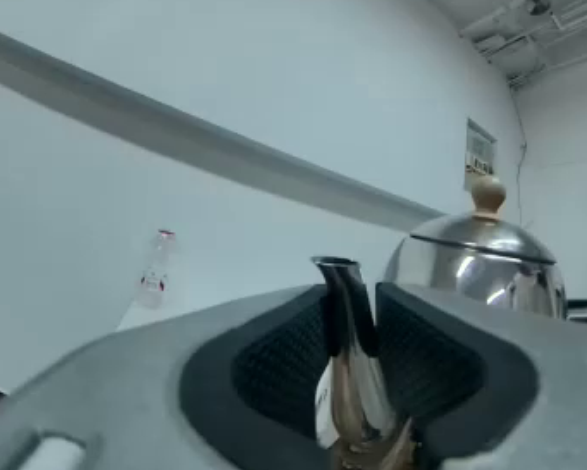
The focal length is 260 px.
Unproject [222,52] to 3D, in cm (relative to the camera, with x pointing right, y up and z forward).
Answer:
(-30.0, 66.0, 83.2)

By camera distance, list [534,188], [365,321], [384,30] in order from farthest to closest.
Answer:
[534,188]
[384,30]
[365,321]

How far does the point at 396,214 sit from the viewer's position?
4.170 ft

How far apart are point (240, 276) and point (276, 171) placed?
1.425ft

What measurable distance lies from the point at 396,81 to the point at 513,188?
4.492 ft

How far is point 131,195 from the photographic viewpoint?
88.2 centimetres

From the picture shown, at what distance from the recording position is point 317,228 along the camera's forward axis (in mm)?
1131

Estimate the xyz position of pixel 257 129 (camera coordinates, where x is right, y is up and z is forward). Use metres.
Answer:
(-0.144, 0.378, 0.916)

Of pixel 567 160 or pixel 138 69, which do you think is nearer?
pixel 138 69

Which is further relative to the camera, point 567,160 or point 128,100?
point 567,160

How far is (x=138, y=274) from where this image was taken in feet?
3.009

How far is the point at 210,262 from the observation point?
3.299 ft

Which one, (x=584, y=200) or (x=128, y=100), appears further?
(x=584, y=200)

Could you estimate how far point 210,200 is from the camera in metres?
0.975

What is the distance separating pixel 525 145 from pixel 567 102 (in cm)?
51.4

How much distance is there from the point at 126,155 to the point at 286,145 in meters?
0.582

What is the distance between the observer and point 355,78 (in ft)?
3.344

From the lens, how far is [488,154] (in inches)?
55.92

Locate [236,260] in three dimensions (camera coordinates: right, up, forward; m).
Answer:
(-0.216, -0.101, 1.036)

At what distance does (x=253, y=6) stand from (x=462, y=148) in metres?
1.399

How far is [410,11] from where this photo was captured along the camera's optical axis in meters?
1.089

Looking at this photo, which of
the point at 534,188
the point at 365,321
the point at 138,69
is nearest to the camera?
the point at 365,321

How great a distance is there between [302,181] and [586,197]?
1.999m
